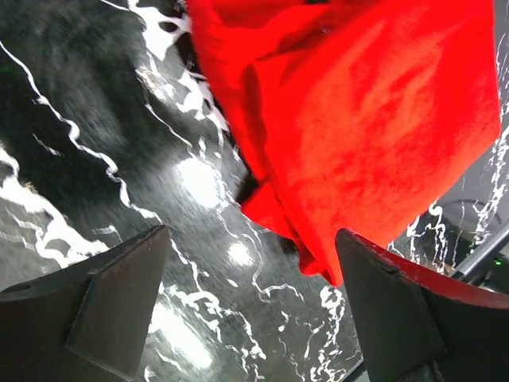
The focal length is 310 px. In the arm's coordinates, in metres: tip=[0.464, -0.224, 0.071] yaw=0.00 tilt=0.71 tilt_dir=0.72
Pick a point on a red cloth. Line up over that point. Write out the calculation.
Red cloth: at (359, 103)
Where the gripper would land: (203, 192)
Offset right in the picture: about 0.089 m
Offset up in the picture: about 0.052 m
Picture right, in the arm's axes = (cos(yaw), sin(yaw)) = (cos(0.00), sin(0.00)) = (1.000, 0.000)
Picture up, in the arm's axes = (-sin(yaw), cos(yaw)) = (0.000, 1.000)
Move = offset right * picture right + offset up * picture up = 0.089 * (1.000, 0.000) + 0.052 * (0.000, 1.000) = (0.089, 0.052) m
New position = tip + move = (0.464, -0.224) + (0.089, 0.052) = (0.553, -0.172) m
Distance to move = sqrt(0.089^2 + 0.052^2) = 0.103 m
Lined up before moving (within 0.02 m)? 0.103 >= 0.02, so no
